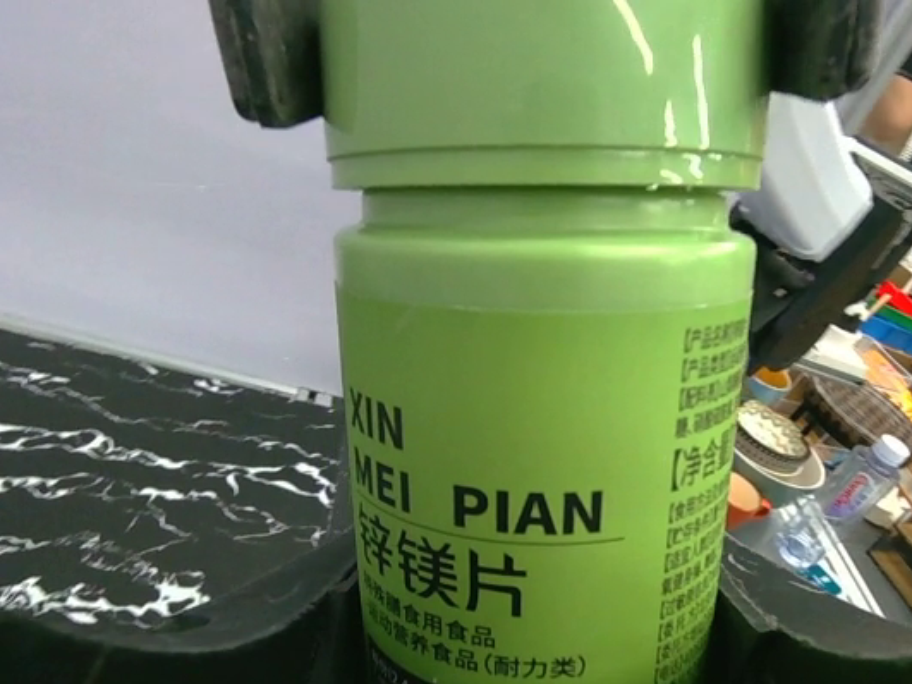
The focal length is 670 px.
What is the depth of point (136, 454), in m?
0.530
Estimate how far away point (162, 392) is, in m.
0.593
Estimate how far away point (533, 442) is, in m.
0.067
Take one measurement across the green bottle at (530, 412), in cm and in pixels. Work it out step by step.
True size ≈ 4.5 cm
Edge pixels: (347, 412), (734, 412)
Size in pixels = 734 - 347 = 387 px
